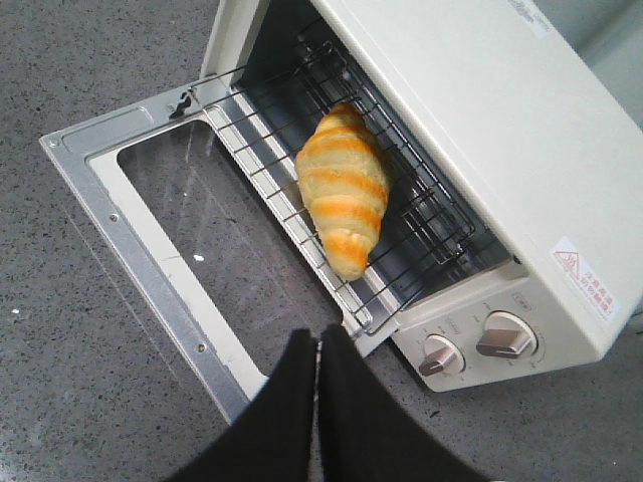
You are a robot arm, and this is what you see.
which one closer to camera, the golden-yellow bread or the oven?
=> the oven
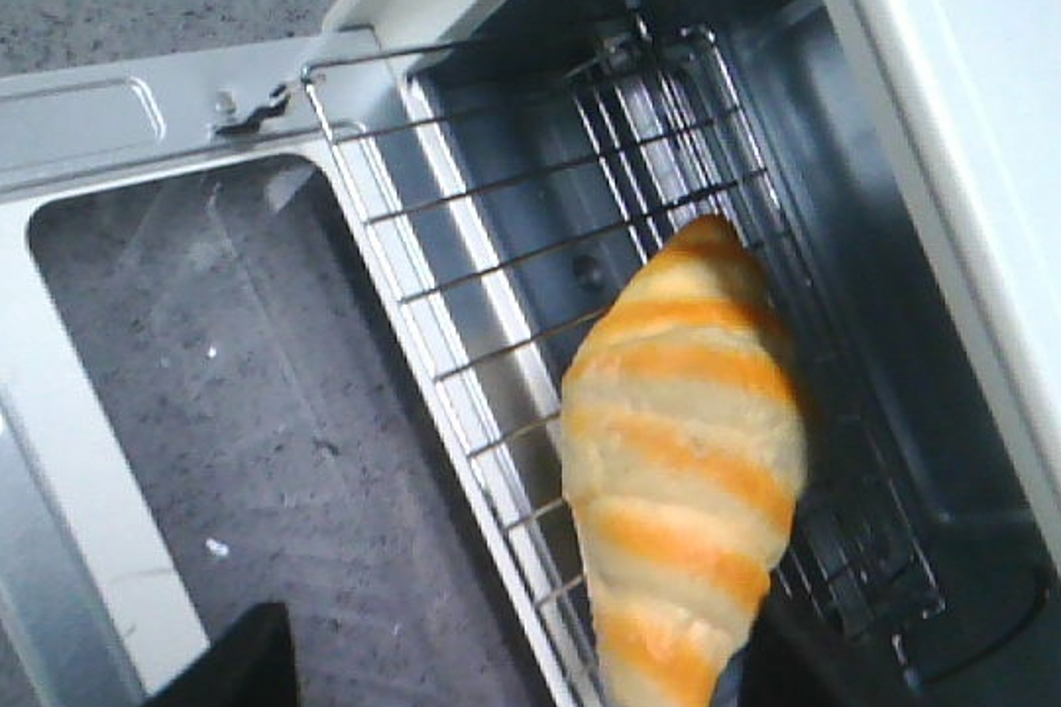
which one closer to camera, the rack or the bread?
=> the bread
